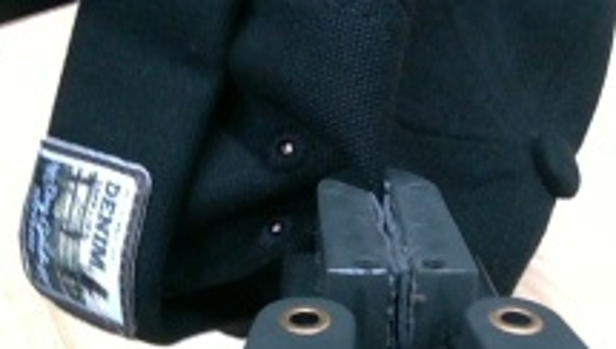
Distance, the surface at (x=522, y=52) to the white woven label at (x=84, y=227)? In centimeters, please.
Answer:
12 cm
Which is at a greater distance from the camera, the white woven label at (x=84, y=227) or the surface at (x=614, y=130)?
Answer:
the surface at (x=614, y=130)
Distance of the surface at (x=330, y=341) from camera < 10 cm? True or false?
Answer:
true
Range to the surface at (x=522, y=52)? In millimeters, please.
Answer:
163 mm
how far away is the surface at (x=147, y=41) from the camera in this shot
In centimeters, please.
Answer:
12 cm
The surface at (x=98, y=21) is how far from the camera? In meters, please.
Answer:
0.12 m
